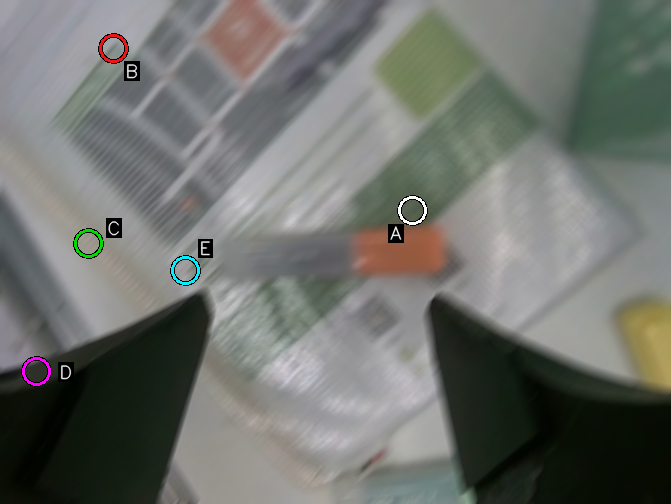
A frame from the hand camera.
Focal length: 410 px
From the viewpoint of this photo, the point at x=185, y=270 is 0.25 meters away.
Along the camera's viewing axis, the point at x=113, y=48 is 0.23 meters out.
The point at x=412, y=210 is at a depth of 0.22 meters.
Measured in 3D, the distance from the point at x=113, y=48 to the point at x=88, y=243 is 0.12 meters.
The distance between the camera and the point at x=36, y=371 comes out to 0.08 meters.
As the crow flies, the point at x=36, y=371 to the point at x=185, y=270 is 0.17 meters.
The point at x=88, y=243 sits 0.26 meters from the camera.
